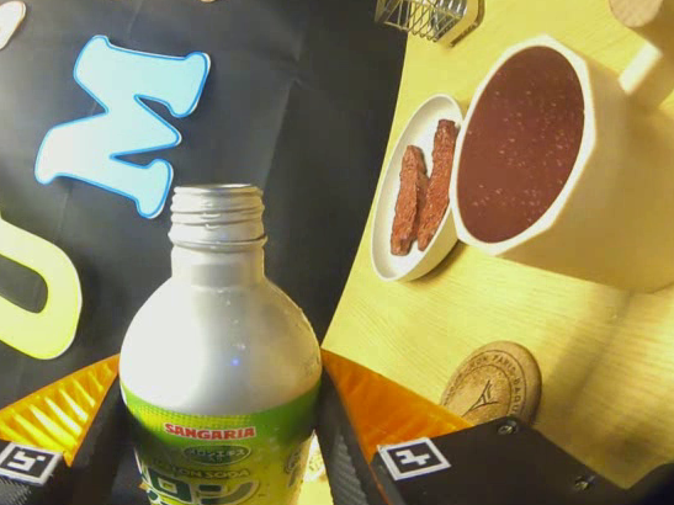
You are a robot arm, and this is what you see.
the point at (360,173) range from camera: 0.671 m
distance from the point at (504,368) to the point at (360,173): 0.507 m
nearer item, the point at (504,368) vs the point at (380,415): the point at (380,415)
